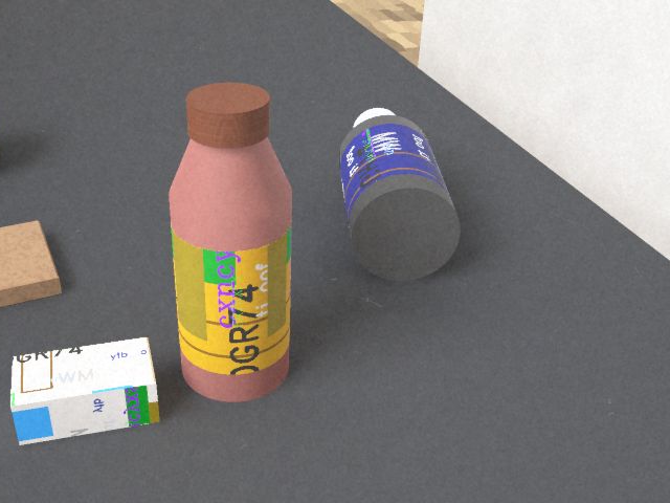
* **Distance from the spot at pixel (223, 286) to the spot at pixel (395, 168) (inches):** 5.4 inches
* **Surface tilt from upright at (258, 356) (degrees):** 0 deg
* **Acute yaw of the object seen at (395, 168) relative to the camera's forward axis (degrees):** 6 deg
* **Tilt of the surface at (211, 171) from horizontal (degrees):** 67 deg
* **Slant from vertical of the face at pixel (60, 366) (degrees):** 90 deg
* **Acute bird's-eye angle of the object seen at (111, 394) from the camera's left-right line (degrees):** 18 deg
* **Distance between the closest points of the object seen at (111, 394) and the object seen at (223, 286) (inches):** 0.5 inches
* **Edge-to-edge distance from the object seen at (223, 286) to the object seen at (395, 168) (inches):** 2.4 inches
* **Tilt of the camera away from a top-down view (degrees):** 58 deg
